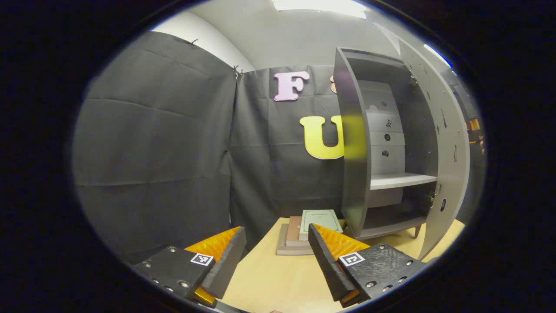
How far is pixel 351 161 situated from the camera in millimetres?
542

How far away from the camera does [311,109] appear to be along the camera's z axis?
915mm

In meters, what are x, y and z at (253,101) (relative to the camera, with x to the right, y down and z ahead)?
(-0.181, -0.513, 1.021)

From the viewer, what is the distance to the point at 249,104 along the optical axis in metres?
1.022

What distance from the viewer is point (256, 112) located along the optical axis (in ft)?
3.290

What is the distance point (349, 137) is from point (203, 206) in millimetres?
904

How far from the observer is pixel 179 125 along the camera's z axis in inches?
24.15

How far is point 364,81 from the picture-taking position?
603 mm

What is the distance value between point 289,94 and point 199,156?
2.667ft

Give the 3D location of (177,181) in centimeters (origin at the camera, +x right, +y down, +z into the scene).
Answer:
(-51.7, 14.0, 58.3)

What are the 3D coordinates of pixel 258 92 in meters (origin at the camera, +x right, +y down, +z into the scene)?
(-0.147, -0.613, 1.023)

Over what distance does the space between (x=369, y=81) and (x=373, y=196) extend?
0.768 meters

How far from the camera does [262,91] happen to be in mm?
1018

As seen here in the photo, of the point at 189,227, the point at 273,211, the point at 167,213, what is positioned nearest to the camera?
the point at 167,213

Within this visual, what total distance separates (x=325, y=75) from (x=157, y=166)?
4.419 feet

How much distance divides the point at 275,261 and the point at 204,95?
1.143 metres

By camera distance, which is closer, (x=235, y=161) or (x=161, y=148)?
(x=161, y=148)

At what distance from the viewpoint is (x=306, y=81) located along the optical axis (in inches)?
37.26

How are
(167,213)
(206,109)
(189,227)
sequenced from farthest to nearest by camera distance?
1. (206,109)
2. (189,227)
3. (167,213)

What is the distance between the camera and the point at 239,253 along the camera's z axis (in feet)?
0.351

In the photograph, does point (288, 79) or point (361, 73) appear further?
point (288, 79)

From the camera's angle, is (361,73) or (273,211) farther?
(273,211)

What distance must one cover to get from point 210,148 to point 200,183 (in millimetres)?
271
